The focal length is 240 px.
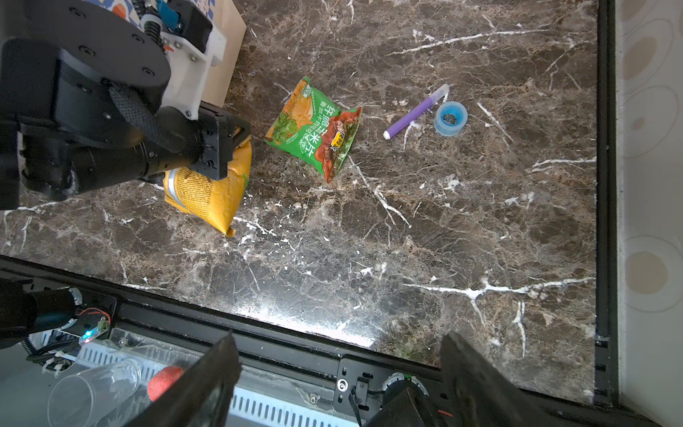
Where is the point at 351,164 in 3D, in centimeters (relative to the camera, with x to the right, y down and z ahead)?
(2.0, -7.7, 42.0)

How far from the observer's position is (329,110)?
0.387 metres

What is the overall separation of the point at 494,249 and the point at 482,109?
22.0cm

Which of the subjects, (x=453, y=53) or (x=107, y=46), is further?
(x=453, y=53)

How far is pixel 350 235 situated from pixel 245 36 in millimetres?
448

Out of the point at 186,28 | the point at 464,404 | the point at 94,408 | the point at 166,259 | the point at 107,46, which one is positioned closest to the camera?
the point at 464,404

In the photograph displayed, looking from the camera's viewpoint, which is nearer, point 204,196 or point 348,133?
point 204,196

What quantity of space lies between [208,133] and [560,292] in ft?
1.652

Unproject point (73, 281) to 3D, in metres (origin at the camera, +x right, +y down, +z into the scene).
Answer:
(-0.507, 0.124, 0.454)

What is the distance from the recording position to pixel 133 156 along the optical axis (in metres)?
0.196

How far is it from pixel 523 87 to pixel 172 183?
0.549 meters

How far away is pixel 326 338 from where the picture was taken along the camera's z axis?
1.241 ft

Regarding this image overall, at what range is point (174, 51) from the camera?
9.10 inches

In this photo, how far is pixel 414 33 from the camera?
449 millimetres

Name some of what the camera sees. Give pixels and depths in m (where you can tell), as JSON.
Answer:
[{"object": "clear cup", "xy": [96, 392]}, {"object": "yellow packet", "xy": [210, 193], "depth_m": 0.290}]

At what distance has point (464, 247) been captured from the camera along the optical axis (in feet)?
1.225

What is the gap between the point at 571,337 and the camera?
33.5 cm

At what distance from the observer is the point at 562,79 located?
397 mm
